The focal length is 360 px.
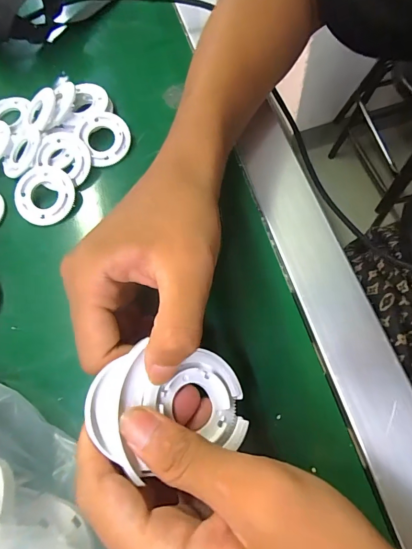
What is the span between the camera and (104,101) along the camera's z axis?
0.919 ft

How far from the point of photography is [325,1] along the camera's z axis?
0.251m

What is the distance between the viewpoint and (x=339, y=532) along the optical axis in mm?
116

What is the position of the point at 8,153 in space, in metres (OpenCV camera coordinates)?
(-0.155, -0.095, 0.271)

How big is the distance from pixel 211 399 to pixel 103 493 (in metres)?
0.061

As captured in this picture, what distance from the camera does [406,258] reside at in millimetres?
375

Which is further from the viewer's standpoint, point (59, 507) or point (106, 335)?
point (59, 507)

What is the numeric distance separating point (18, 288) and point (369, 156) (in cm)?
134.5

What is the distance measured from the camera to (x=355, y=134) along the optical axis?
1.264 meters

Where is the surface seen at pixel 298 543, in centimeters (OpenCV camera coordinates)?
(2.8, 8.2, 11.2)

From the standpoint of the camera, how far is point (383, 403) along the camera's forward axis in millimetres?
194

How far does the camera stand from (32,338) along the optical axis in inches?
8.91

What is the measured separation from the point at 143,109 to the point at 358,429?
0.901 ft

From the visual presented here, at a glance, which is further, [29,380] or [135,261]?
[29,380]

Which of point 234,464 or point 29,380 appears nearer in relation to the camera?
point 234,464

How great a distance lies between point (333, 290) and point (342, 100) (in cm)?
118.0

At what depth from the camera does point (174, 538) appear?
0.120 m

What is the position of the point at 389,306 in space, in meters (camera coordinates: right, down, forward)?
(0.173, 0.029, 0.342)

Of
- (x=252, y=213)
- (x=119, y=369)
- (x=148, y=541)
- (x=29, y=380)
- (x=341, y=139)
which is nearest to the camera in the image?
(x=148, y=541)

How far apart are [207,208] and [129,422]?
10.0cm

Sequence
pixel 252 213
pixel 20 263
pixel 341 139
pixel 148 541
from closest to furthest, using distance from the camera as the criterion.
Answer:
pixel 148 541, pixel 20 263, pixel 252 213, pixel 341 139

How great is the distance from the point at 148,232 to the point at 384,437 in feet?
0.534

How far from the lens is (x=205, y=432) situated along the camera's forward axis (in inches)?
6.52
